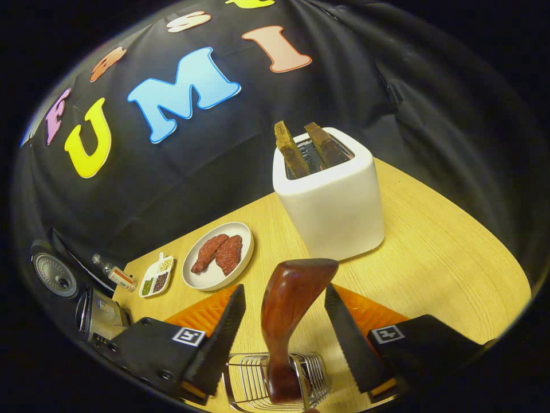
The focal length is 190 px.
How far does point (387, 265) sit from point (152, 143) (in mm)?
723

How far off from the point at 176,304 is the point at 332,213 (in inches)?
16.06

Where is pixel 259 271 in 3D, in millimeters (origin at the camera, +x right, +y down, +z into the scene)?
(-30, 137, 324)

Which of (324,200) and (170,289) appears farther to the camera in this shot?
(170,289)

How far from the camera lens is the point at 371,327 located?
67 mm

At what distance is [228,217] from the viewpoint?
0.57 metres

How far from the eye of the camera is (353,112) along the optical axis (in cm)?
55.5

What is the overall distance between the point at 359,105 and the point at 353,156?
54.4 centimetres

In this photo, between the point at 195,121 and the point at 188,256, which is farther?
the point at 195,121

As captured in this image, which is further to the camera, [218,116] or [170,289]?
[218,116]

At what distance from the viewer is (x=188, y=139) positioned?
50.8cm

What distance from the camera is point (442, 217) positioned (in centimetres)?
23.0

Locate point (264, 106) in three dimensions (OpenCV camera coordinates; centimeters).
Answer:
(-3.6, -36.3, 50.9)

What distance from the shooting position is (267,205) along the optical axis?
1.714ft

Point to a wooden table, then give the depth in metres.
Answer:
(431,246), 0.204 metres

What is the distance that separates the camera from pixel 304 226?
222 millimetres

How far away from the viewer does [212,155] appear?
0.55 metres

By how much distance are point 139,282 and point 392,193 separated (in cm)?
83.2
